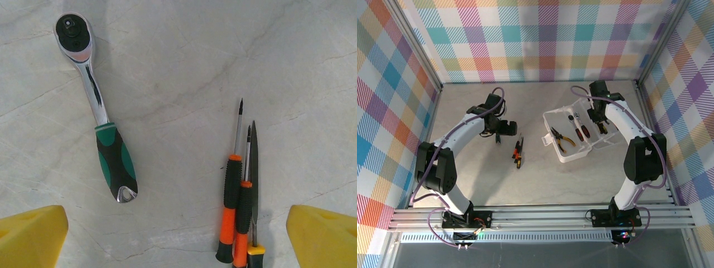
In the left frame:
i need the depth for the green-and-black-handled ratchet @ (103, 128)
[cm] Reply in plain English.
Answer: Seen from the camera, the green-and-black-handled ratchet @ (103, 128) lies at a depth of 17.3 centimeters.
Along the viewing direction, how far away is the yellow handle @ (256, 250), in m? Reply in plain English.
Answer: The yellow handle @ (256, 250) is at a depth of 0.197 meters.
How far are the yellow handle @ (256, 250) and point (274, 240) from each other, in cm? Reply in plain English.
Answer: Between the yellow handle @ (256, 250) and point (274, 240), the distance is 2.6 centimeters.
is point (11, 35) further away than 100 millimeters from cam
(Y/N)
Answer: Y
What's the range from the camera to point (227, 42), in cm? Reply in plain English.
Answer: Relative to the camera, point (227, 42) sits at a depth of 19.0 centimeters.
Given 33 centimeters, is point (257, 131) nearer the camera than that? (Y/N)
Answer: Y
